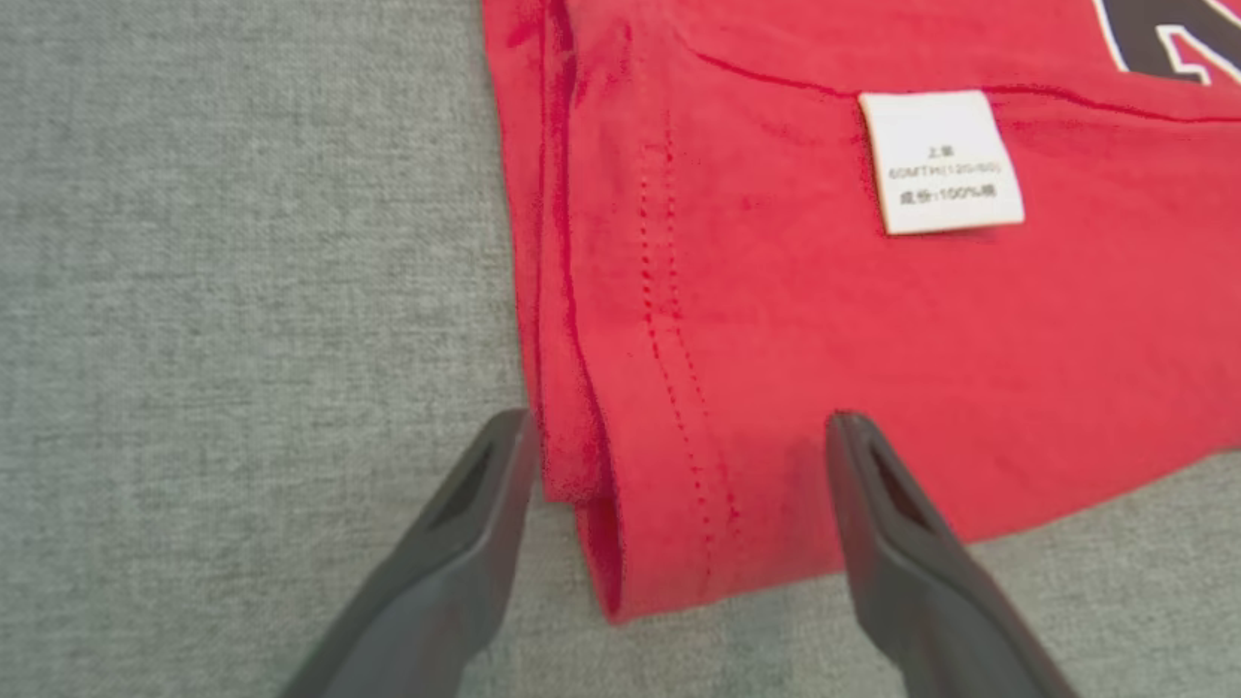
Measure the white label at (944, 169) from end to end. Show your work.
Physical size ≈ 2.9 cm
Edges: (929, 92), (956, 229)
Size in the image = sqrt((956 - 929)^2 + (229 - 92)^2) = 140 px
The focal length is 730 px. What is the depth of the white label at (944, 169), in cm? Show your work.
Distance = focal length * physical size / size in the image = 730 * 2.9 / 140 = 15.1 cm
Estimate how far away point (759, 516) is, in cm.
11.9
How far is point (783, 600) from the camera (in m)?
0.126
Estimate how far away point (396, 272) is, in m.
0.122
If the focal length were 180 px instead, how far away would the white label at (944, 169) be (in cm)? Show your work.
Distance = focal length * physical size / size in the image = 180 * 2.9 / 140 = 3.7 cm
